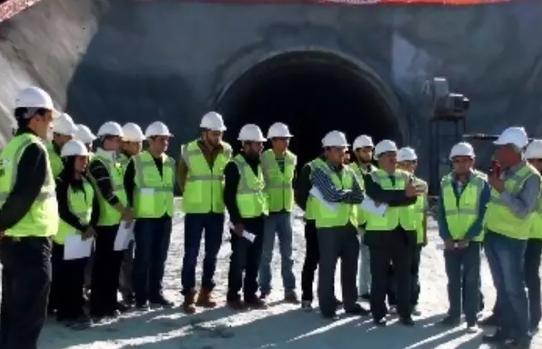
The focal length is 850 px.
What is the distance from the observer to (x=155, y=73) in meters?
25.8

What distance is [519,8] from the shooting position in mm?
27116

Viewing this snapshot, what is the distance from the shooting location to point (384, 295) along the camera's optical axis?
8.05 metres

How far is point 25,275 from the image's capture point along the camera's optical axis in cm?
541

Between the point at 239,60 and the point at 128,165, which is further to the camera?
the point at 239,60

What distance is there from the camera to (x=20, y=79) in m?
23.6

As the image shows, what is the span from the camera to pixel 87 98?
24613mm

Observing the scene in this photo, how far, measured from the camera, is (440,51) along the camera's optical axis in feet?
86.4

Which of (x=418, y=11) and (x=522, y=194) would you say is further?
(x=418, y=11)

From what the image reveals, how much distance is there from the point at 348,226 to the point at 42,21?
19.7m

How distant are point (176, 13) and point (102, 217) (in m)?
19.7

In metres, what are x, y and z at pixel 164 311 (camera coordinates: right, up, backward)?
(-1.07, -1.38, -8.55)

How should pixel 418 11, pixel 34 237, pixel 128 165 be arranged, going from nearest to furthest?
pixel 34 237
pixel 128 165
pixel 418 11

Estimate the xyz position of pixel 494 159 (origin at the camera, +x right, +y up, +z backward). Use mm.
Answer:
(2039, 139, -7717)

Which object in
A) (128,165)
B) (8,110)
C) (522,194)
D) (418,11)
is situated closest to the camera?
(522,194)

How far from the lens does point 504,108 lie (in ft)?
82.4

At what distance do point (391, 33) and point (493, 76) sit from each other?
136 inches

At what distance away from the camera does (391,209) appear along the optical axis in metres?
8.06

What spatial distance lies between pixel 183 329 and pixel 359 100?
2020 cm

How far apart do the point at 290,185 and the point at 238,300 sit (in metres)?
1.36

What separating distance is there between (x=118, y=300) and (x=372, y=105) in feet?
59.2

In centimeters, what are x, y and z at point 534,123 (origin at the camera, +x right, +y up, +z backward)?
(768, 148, -2458)

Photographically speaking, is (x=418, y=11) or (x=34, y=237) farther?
(x=418, y=11)
